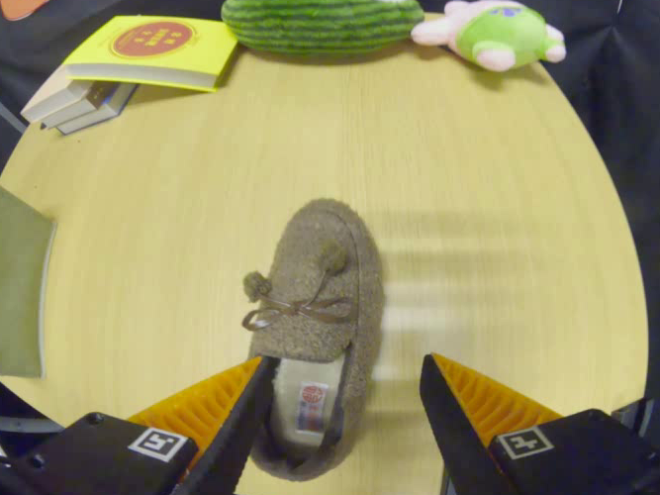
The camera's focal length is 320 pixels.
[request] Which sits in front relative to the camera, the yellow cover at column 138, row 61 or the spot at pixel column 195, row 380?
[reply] the spot at pixel column 195, row 380
